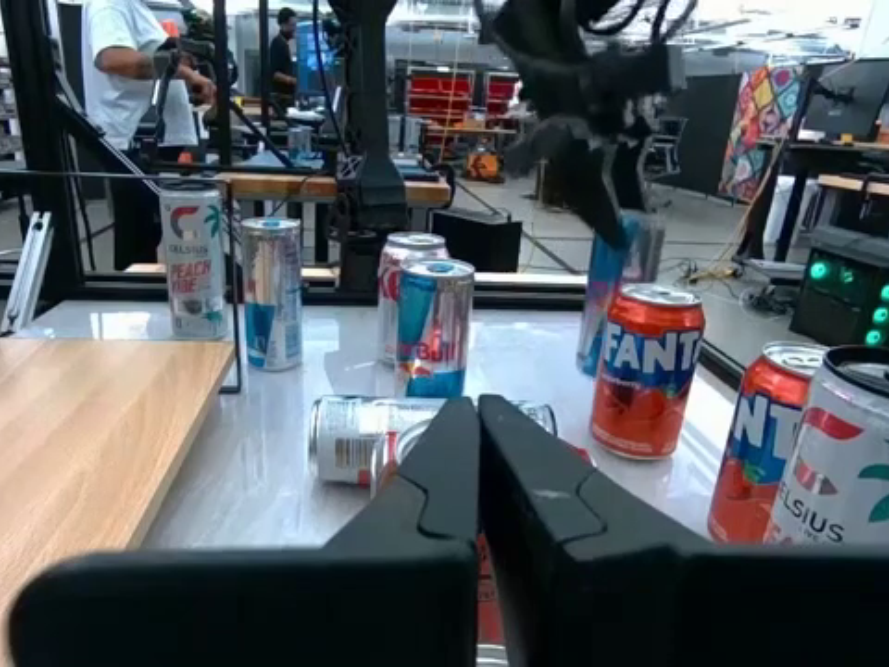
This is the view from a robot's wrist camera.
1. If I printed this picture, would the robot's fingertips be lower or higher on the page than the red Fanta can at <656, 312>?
lower
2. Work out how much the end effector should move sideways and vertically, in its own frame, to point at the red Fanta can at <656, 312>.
right: 154mm and down: 75mm
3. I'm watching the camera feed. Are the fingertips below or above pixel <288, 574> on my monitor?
above
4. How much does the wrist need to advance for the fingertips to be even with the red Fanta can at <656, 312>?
295mm
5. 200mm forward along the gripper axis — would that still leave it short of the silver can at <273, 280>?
yes
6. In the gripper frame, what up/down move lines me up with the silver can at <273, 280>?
down: 87mm
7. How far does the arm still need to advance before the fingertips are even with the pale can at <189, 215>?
350mm
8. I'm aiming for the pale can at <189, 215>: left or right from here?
left
